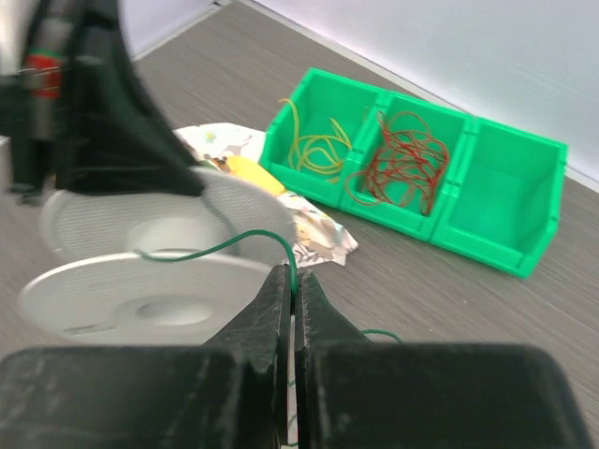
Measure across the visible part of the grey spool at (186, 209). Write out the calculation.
Actual size ≈ 16.7 cm
Endpoints: (40, 222), (279, 202)
Apparent size = √((279 - 40)² + (222 - 202)²) = 240 px
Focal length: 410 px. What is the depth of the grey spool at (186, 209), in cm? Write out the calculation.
Depth = focal length × actual size / apparent size = 410 × 16.7 / 240 = 28.5 cm
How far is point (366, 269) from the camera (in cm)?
51.6
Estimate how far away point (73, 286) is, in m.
0.248
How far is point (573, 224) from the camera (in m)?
0.546
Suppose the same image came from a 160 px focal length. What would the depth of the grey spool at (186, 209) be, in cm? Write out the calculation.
Depth = focal length × actual size / apparent size = 160 × 16.7 / 240 = 11.1 cm
